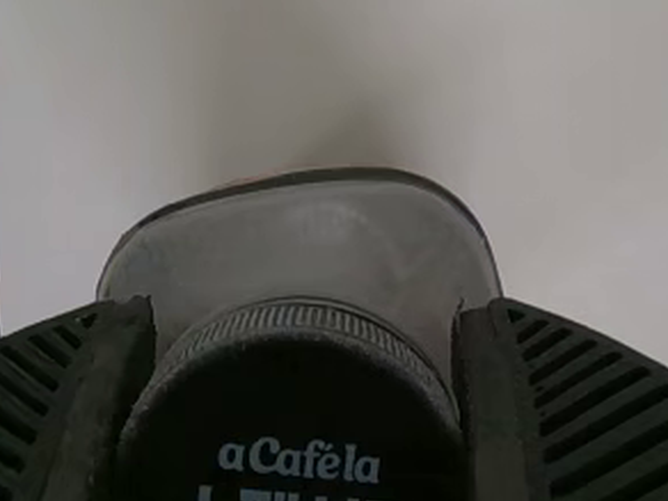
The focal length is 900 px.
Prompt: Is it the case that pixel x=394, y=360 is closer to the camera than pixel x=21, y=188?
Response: Yes.

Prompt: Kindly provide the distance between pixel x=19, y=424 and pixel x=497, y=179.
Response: 7.3in.

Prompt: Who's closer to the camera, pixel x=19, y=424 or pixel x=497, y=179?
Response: Pixel x=19, y=424.

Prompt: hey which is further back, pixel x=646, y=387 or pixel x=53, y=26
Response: Pixel x=53, y=26.

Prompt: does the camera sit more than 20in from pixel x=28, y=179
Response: No.

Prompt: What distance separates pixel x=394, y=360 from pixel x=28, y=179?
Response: 7.6in.

